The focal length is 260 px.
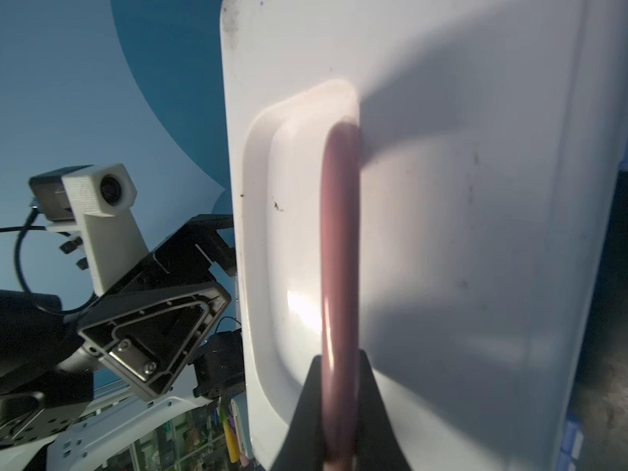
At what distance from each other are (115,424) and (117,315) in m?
0.332

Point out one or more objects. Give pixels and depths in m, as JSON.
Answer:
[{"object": "pink handle", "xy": [340, 244], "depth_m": 0.058}]

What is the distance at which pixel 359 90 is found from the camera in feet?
0.257

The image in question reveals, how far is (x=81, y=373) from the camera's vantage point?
0.822ft

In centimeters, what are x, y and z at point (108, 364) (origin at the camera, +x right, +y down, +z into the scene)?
(-11.6, 6.9, 16.2)

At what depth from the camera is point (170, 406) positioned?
389 mm

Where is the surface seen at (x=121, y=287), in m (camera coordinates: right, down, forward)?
(-0.136, 0.034, 0.200)

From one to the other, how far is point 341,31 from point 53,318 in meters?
0.272

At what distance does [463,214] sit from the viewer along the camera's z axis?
6.7 cm

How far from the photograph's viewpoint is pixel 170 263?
0.226 meters

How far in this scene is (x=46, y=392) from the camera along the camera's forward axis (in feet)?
0.775

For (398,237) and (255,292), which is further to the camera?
(255,292)

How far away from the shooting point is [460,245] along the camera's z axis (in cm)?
7.1

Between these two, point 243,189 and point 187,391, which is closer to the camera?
point 243,189

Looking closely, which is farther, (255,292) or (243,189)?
(255,292)

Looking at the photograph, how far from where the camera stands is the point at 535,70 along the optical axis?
0.160 ft

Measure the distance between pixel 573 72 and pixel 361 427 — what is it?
8.4cm
